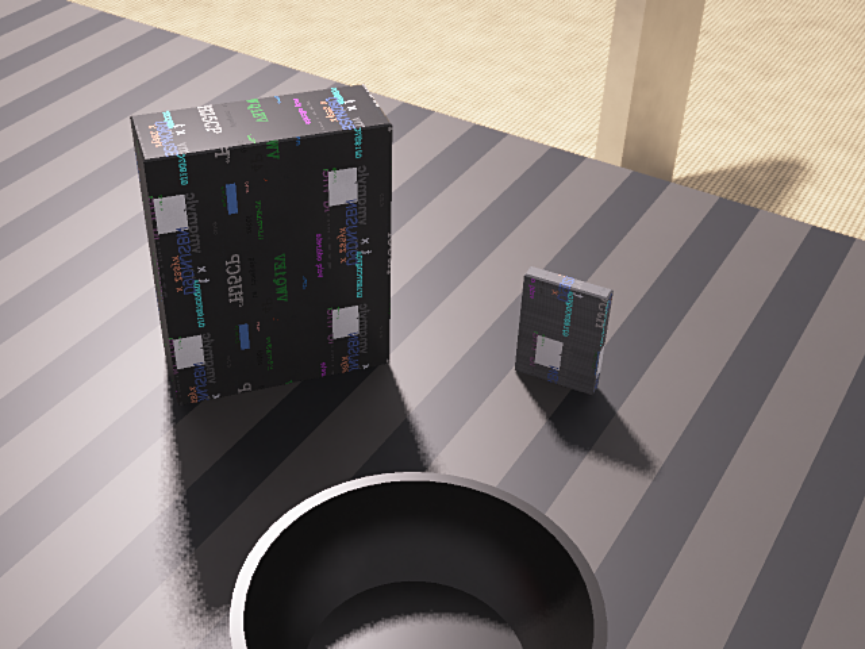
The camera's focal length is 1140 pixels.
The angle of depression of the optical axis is 38 deg.
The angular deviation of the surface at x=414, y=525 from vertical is 28 deg.
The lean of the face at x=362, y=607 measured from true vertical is 90 deg.
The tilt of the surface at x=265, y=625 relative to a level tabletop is 61 deg.
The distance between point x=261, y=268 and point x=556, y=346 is 134 mm.
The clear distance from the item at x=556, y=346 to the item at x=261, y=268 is 57 mm.
